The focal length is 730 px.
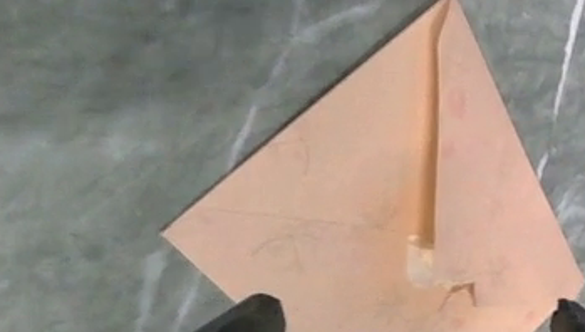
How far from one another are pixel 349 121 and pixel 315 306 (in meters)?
0.07

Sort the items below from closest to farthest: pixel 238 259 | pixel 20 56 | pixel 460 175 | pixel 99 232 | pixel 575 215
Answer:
pixel 20 56, pixel 99 232, pixel 238 259, pixel 460 175, pixel 575 215

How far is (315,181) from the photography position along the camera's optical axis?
227mm

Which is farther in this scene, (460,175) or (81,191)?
(460,175)

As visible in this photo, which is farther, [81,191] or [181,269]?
[181,269]

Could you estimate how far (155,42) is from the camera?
195 mm

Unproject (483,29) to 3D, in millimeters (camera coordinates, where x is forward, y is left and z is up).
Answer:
(236, -63, 45)

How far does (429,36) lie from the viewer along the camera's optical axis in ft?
0.74

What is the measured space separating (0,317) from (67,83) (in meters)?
0.07

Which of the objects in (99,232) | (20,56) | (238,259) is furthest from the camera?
(238,259)

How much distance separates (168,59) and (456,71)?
0.301ft

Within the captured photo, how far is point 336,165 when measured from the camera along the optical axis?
0.747 ft

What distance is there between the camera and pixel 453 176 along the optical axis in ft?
0.82

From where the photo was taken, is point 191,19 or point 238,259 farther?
point 238,259

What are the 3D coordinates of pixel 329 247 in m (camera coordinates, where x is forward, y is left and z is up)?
(0.240, -0.013, -0.027)

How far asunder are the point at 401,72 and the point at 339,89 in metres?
0.02

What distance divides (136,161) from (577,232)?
190 mm

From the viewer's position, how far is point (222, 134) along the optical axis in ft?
0.69

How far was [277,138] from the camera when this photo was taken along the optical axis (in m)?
0.22

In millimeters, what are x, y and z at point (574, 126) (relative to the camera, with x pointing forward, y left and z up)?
(272, -111, 16)

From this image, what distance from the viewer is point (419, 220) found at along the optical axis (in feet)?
0.83

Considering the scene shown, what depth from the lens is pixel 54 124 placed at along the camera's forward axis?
19.3 centimetres
